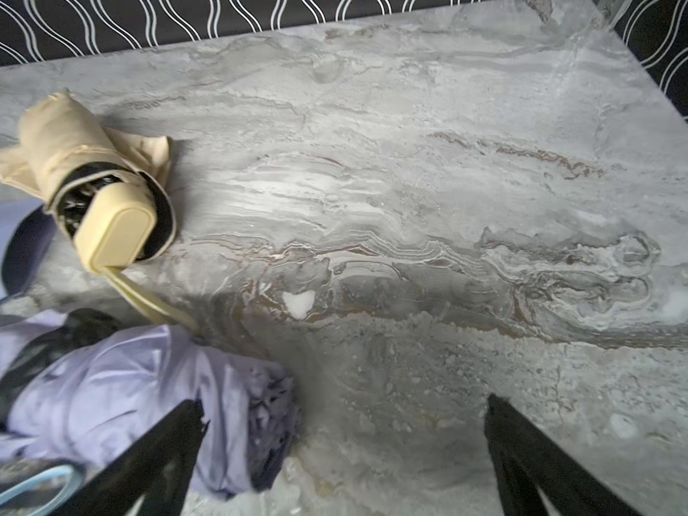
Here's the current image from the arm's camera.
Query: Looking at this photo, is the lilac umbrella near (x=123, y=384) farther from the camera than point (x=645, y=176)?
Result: No.
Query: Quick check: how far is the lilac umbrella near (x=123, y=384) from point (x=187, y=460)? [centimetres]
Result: 6.6 centimetres.
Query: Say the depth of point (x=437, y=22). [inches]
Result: 12.2 inches.
